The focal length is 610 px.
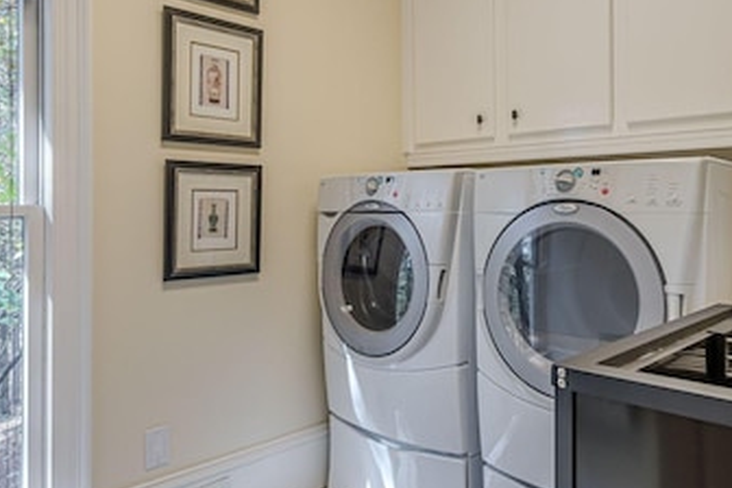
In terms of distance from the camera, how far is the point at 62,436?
1875mm

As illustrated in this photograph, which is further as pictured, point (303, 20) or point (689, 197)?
point (303, 20)

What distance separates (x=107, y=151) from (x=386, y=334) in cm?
106

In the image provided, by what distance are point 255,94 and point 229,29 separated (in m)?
0.24

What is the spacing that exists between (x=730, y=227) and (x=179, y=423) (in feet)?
5.88

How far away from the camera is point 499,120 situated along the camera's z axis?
228cm

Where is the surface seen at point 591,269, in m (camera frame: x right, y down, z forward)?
(0.66, 0.07, 1.74)

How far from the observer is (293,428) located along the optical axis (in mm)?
2438

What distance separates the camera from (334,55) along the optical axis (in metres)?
2.44

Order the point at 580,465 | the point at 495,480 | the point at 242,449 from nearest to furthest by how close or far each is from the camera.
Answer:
the point at 580,465
the point at 495,480
the point at 242,449

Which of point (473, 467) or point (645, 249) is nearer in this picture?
point (645, 249)

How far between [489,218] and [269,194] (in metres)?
0.85

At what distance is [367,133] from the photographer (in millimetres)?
2588

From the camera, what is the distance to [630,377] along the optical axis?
798 millimetres

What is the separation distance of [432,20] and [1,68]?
1.56m

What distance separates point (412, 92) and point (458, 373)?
1.26 metres

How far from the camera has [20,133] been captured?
1809mm

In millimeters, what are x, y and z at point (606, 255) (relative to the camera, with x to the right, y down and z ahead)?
(693, 31, 1701)

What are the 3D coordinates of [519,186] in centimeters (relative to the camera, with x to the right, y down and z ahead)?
(47, -18, 181)

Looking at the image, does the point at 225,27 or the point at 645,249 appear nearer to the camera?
the point at 645,249

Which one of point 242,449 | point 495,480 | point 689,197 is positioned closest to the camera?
point 689,197

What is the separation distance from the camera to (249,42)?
2177 millimetres

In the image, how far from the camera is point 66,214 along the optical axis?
6.03 feet
